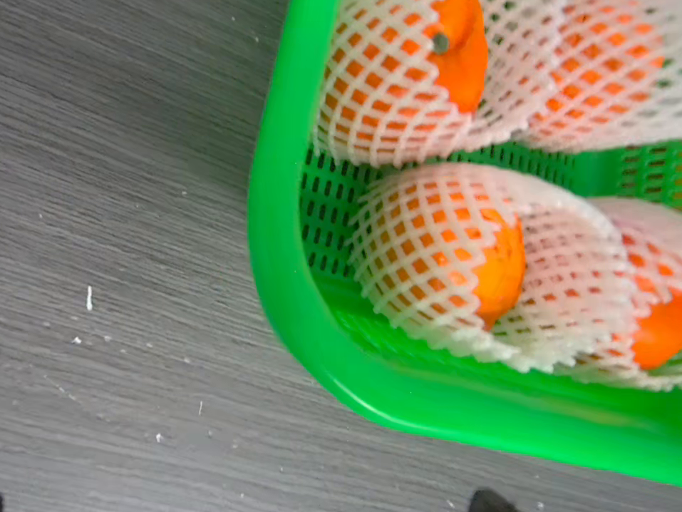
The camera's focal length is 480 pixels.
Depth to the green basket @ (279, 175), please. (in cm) The estimated depth of the green basket @ (279, 175) from the camera is 13.3 cm.
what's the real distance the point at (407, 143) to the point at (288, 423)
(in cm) The distance separating the point at (407, 143) and the point at (288, 423) is roughly 13.2 cm.
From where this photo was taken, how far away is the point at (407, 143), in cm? The point at (407, 143) has a depth from the camera of 20.8 cm.
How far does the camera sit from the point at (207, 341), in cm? The camera depth at the point at (207, 341) is 21.5 cm.
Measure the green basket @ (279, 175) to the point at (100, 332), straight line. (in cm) Measured point to point, the green basket @ (279, 175) and the point at (100, 332) are 11.7 cm apart.
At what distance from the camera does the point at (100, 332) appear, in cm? Looking through the camera, the point at (100, 332) is about 19.1 cm away.
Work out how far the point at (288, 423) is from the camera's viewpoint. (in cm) The point at (288, 423) appears at a camera distance of 23.3 cm.
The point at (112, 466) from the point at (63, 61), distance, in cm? The vector from the point at (112, 466) to the point at (63, 61) has a length of 16.9 cm.
